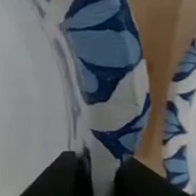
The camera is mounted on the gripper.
How far is the surface at x=133, y=78 from me, looking through this camera? -> ~0.087m
quick q: the surface at x=14, y=129 under 0.1m from the cam? True or false? -> False
Depth reading at the surface at x=131, y=65? -> ~0.087m
Determine whether the surface at x=0, y=114 is located at a distance greater than 0.3m from the camera. True or false? -> False
Now find how far the surface at x=0, y=114 is from the surface at x=131, y=65. -> ~0.101m
What distance separates the surface at x=0, y=175 from the surface at x=108, y=160? -> ~0.097m
What distance is the surface at x=0, y=175 from the camera at? -> ~0.171m
